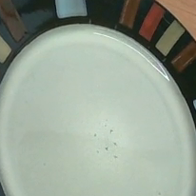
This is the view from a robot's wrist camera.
Relative to the camera, point (195, 121) sits at a depth of 11.2 inches.
The 3D distance between the black-rimmed round plate near (93, 151) and point (184, 6) comes to 8.9 inches.
From the camera's viewpoint, the closer of point (87, 4) and point (193, 55) is point (87, 4).
